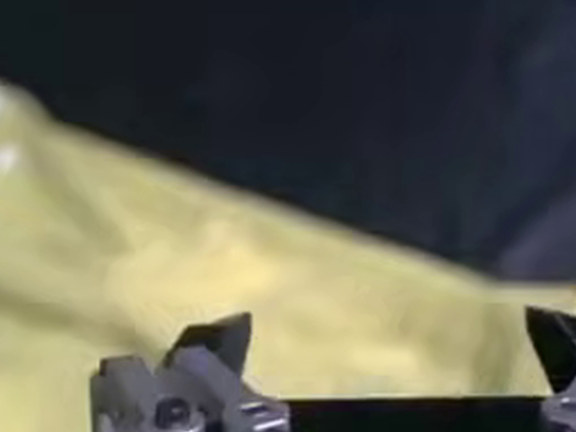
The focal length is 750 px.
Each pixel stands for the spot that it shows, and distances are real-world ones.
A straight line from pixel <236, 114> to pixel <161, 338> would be 17 centimetres long.
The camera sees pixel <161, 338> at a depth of 35 centimetres.
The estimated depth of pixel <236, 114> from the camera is 46 centimetres.
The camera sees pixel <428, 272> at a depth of 37 centimetres.
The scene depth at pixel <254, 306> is 36 centimetres.
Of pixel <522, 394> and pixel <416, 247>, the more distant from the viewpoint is pixel <416, 247>.
